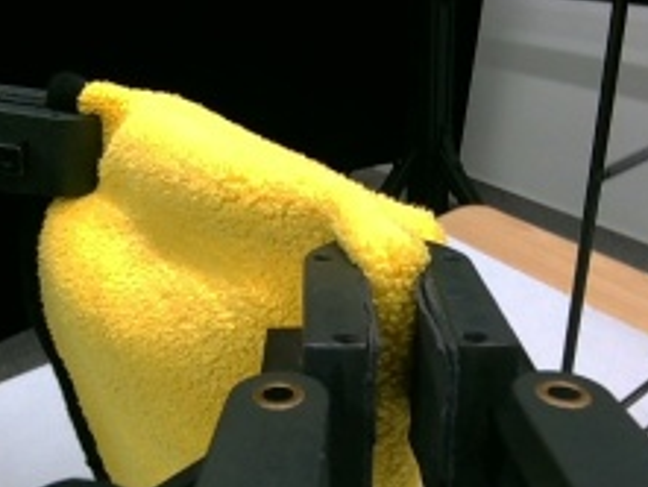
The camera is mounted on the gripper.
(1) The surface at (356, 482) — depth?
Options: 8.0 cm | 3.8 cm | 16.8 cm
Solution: 8.0 cm
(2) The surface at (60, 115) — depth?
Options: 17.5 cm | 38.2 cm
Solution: 17.5 cm
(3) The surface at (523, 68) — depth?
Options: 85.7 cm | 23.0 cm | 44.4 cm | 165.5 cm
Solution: 165.5 cm
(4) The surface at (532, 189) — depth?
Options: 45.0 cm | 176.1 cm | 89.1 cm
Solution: 176.1 cm
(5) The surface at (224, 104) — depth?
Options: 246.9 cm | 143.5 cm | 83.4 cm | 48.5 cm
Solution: 143.5 cm
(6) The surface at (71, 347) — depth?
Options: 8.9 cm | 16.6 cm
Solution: 16.6 cm
